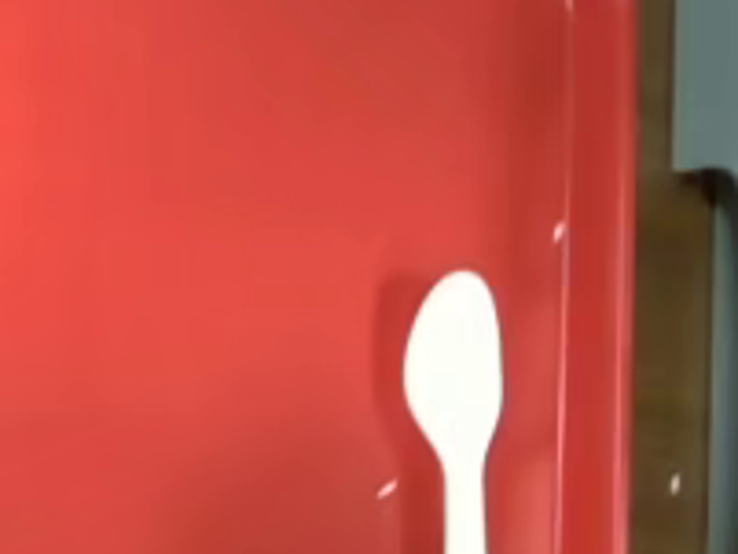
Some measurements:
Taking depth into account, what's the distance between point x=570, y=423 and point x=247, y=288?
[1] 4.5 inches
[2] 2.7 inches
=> 1
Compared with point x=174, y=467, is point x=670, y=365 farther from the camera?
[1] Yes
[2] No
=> 1
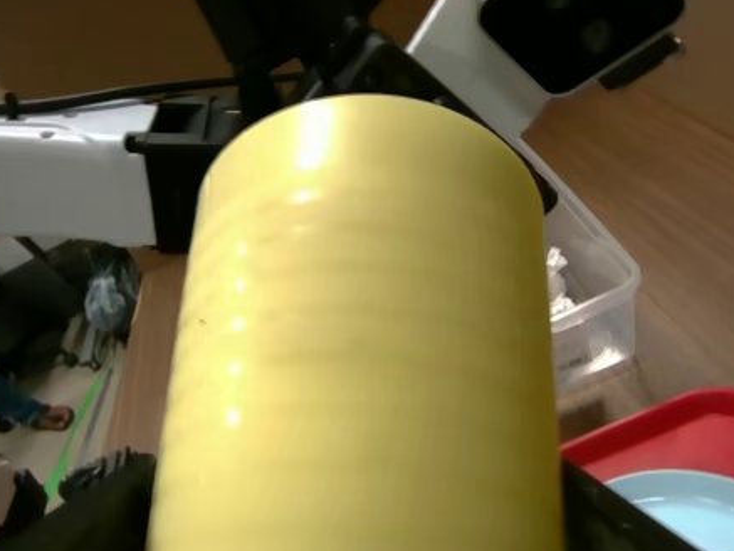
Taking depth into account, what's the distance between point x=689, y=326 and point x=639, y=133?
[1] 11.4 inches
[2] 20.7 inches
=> 1
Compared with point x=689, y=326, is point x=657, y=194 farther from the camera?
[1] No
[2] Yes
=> 2
